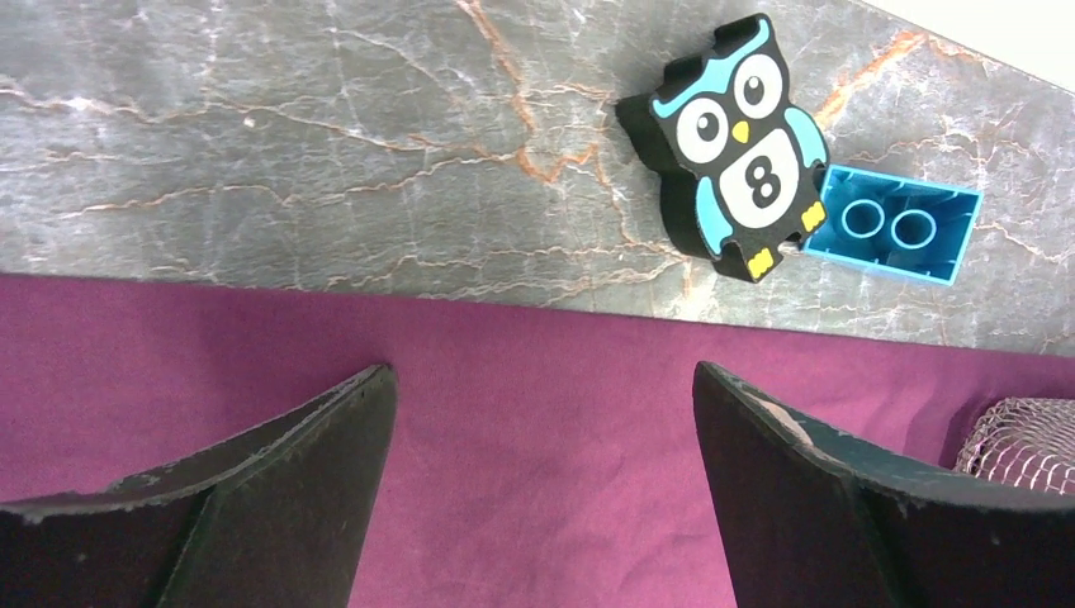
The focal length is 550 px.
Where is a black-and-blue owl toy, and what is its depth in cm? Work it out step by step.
Position in the image: (733, 146)
Edge pixels: (687, 57), (779, 260)
Size in pixels = sqrt((779 - 687)**2 + (260 - 57)**2) = 223 px
Actual size ~ 6.9 cm
Distance = focal length * actual size / size in pixels = 550 * 6.9 / 223 = 17.0 cm
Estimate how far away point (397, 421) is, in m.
0.157
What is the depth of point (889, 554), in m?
0.063
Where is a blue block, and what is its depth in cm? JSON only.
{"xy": [898, 228], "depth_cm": 19.6}
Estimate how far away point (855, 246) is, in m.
0.202
